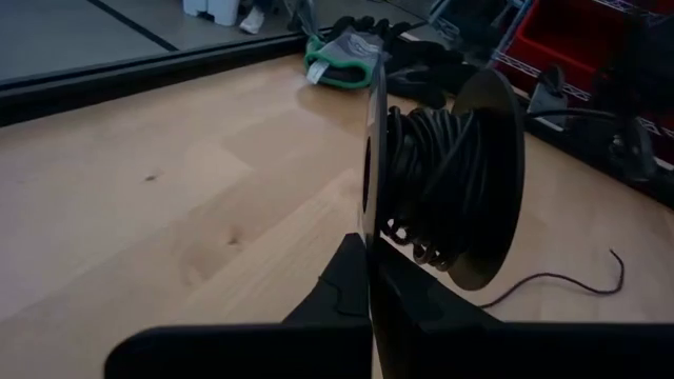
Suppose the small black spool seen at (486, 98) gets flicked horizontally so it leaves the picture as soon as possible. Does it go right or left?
right

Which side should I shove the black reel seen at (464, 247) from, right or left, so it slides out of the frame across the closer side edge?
left

